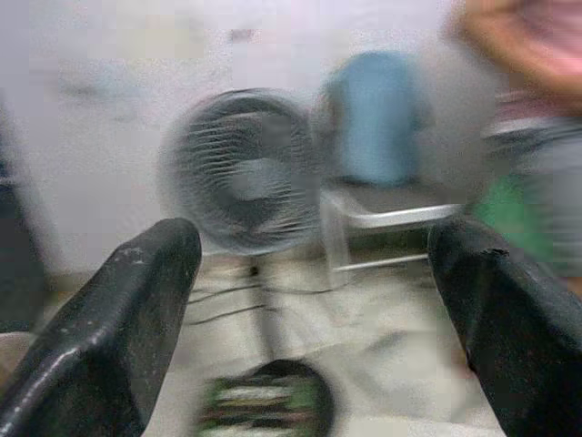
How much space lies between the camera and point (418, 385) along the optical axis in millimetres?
968

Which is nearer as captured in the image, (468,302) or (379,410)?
(468,302)

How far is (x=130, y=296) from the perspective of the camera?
0.203ft

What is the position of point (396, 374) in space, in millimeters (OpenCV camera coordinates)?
(277, 421, 997)

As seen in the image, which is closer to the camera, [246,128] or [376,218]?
[246,128]

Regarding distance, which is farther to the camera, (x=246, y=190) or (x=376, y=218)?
(x=376, y=218)

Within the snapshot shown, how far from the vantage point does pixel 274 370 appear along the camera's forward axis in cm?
98.4

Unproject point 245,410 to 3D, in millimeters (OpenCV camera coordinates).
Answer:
(-106, 428, 826)

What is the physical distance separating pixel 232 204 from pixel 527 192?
2.444 ft

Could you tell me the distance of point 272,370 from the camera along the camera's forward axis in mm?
997

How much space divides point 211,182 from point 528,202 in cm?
78.7

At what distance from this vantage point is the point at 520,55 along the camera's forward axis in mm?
833

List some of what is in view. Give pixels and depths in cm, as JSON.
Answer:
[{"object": "fan", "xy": [241, 168], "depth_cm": 56.0}]

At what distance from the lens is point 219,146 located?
54.1cm

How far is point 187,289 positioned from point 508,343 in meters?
0.071

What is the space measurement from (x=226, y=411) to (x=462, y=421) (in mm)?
562

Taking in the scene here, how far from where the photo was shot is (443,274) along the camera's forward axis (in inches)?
3.59

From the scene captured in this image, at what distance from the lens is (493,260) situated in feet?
0.235
